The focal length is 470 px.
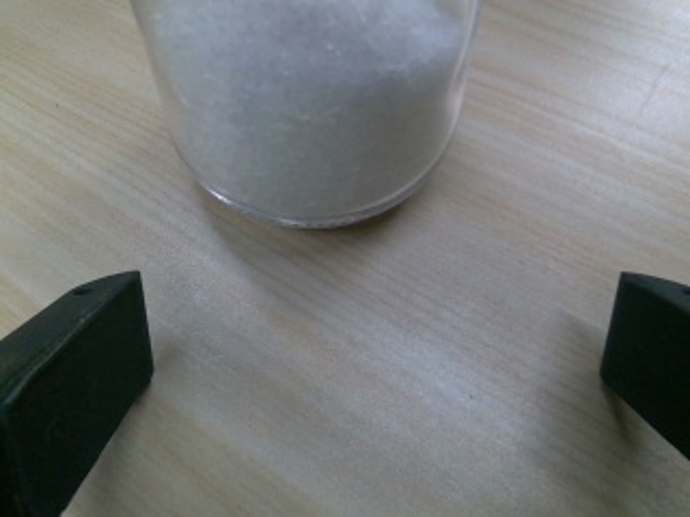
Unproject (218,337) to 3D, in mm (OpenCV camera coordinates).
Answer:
(-34, 21, 127)

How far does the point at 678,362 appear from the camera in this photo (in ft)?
0.253

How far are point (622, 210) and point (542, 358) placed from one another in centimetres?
5.7

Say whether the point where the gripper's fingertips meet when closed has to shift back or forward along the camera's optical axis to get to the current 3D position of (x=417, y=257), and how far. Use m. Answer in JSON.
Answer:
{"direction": "forward", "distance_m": 0.026}

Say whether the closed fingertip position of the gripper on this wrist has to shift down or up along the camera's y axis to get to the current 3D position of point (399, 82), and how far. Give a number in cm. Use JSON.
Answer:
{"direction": "up", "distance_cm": 4.3}

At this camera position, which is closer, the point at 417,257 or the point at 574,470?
the point at 574,470

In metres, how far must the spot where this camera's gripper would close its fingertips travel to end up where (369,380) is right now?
0.027

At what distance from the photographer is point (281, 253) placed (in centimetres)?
13.9

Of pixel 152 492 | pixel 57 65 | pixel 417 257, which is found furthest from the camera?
pixel 57 65

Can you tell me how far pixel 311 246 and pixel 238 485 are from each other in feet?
0.218

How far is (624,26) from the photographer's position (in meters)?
0.183

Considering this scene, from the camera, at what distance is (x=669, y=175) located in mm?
151

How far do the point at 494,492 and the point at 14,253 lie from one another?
0.489 ft

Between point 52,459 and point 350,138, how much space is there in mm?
81

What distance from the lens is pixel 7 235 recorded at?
14.0cm

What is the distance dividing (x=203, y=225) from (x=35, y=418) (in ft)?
0.290

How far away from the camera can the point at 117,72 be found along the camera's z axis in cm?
17.2

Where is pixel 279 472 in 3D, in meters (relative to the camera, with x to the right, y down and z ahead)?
(-0.016, 0.052, 0.112)

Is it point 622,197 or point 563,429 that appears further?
point 622,197

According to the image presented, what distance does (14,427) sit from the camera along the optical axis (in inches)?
2.22

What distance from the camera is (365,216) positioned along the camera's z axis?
0.433ft

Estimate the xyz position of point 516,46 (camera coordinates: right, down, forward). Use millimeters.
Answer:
(65, -80, 178)

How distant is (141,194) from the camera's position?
148 mm

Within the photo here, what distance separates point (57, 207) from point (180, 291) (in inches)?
2.04

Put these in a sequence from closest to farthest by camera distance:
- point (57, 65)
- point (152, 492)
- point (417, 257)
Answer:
point (152, 492) → point (417, 257) → point (57, 65)

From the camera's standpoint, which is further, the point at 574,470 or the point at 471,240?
the point at 471,240

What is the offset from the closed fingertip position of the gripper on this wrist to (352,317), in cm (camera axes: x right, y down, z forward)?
(-0.4, 1.0, 1.7)
